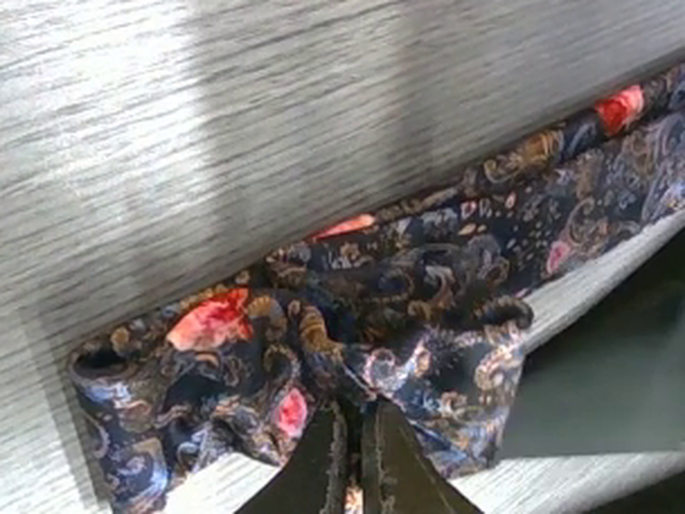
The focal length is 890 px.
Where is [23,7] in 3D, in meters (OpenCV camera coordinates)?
(-0.041, -0.032, 0.119)

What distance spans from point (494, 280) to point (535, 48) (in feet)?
0.166

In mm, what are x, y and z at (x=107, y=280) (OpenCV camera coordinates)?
(-37, 4, 143)

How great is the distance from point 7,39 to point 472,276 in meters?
0.097

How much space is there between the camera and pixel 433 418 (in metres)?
0.158

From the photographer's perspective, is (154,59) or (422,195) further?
(422,195)

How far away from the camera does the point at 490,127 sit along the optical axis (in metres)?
0.190

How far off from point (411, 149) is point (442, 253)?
2.2 centimetres

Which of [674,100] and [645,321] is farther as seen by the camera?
[674,100]

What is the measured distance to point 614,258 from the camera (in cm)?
23.6

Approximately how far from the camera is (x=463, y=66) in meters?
0.178

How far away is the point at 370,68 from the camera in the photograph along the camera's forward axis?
0.162 metres

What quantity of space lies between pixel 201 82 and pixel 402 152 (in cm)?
4.9

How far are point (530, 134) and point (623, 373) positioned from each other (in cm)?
5.8

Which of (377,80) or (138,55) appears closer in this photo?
(138,55)

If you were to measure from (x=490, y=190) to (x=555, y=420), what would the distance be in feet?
0.166

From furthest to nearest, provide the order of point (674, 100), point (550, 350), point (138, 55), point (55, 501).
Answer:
point (674, 100) → point (550, 350) → point (55, 501) → point (138, 55)

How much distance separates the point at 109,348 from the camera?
0.144m

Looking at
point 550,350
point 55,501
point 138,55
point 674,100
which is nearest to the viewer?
point 138,55

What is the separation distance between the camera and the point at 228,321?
149mm

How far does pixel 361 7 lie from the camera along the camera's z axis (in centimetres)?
15.5

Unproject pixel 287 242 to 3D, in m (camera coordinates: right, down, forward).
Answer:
(-0.010, -0.003, 0.165)

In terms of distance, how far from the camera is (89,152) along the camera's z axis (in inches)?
5.22
